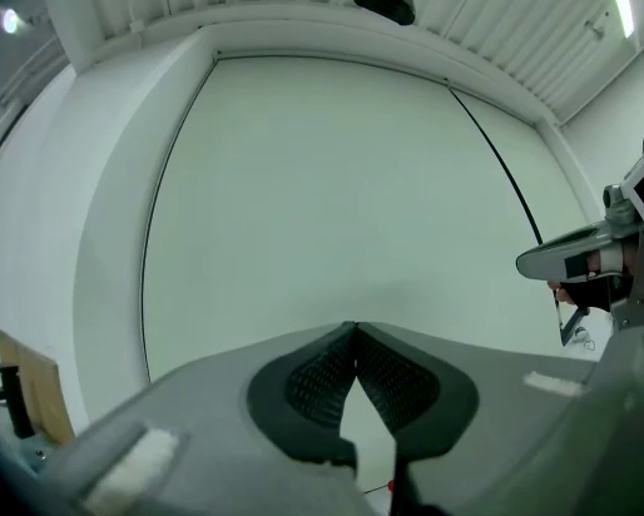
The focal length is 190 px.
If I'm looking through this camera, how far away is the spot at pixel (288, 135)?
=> The camera is separated from the spot at pixel (288, 135) by 61.9 cm.
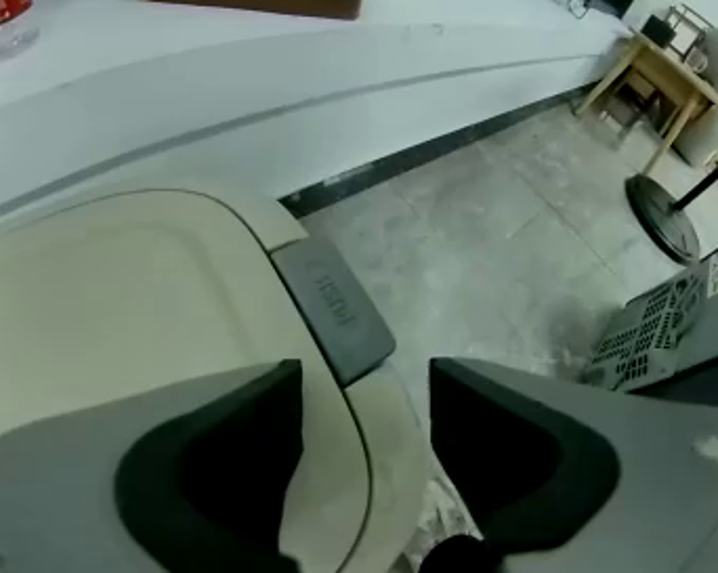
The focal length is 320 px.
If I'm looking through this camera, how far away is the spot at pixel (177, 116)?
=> The camera is separated from the spot at pixel (177, 116) by 25.1 cm.
